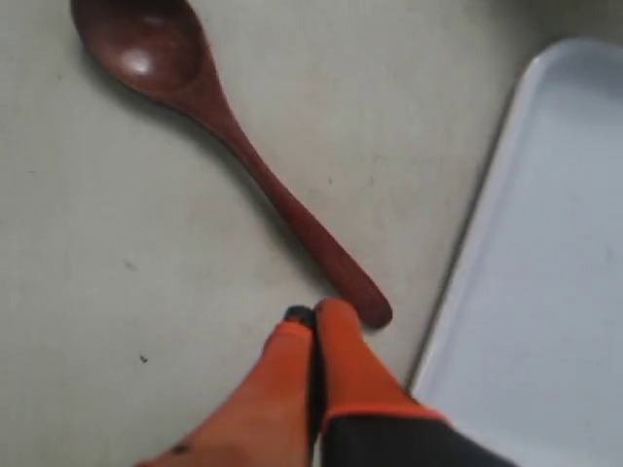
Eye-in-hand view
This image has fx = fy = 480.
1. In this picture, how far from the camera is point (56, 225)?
187 millimeters
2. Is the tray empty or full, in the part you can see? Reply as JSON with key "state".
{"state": "empty"}
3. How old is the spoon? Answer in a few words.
Can't tell from the photo.
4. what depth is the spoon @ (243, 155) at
188 millimeters
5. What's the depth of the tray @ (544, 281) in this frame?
221 millimeters
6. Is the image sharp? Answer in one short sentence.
No, the image is somewhat soft and blurry.
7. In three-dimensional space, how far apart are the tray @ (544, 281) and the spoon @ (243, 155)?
147 millimeters
